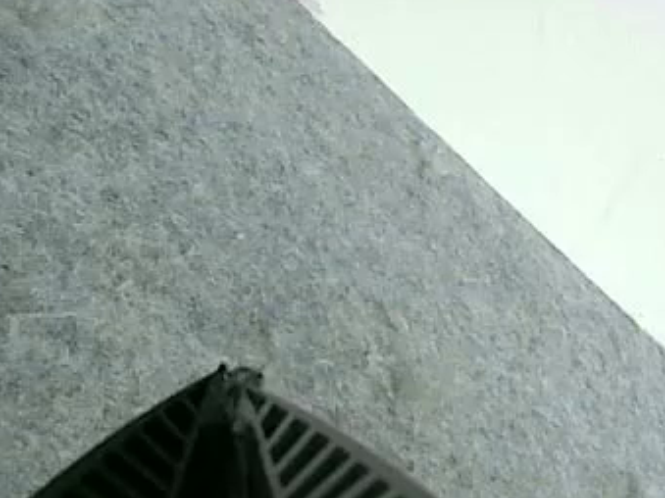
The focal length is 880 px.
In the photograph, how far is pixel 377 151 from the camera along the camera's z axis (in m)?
0.433

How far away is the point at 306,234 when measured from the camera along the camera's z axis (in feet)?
1.146

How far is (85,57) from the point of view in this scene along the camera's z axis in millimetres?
308

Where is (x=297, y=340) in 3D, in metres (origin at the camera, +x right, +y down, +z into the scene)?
(-0.012, 0.032, 0.310)

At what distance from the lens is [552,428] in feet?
1.355

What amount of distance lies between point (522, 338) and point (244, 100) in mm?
183

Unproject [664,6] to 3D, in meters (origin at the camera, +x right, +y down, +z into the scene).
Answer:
(0.160, -0.117, 0.443)

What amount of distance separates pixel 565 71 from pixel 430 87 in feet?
0.227

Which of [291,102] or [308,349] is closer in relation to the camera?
[308,349]

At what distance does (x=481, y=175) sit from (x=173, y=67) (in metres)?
0.224

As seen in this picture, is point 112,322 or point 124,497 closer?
point 124,497

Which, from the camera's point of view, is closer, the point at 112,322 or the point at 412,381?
the point at 112,322

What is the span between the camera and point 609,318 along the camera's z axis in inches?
21.07

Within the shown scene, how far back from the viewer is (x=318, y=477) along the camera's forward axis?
11.0 cm

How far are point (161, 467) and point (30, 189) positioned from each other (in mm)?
164

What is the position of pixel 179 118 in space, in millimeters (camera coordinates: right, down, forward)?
(-57, -49, 329)

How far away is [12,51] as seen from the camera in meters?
0.283

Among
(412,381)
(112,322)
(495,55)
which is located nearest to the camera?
(112,322)

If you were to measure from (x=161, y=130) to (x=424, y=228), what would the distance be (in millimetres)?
155

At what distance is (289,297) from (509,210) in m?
0.230

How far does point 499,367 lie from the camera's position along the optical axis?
40.6cm

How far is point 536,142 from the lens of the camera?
19.53 inches

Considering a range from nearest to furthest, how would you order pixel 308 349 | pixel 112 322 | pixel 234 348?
pixel 112 322 < pixel 234 348 < pixel 308 349
